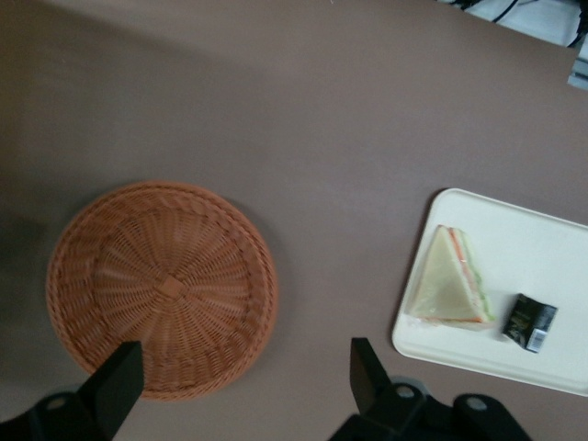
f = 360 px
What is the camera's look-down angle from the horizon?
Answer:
about 83 degrees
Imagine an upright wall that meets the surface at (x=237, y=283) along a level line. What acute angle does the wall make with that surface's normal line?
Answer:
about 4 degrees
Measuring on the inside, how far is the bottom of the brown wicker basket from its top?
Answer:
about 46 millimeters
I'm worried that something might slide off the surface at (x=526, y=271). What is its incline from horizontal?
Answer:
about 0 degrees
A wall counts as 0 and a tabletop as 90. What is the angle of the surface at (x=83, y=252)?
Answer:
about 35 degrees
